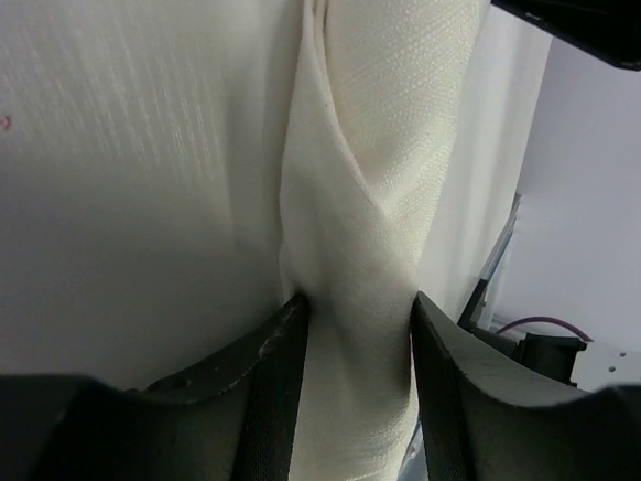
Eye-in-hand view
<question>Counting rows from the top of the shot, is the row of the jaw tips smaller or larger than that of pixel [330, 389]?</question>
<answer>Smaller.</answer>
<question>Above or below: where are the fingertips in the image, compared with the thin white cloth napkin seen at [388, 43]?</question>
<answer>Below.</answer>
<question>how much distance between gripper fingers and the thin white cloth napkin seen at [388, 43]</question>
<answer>81 millimeters.</answer>
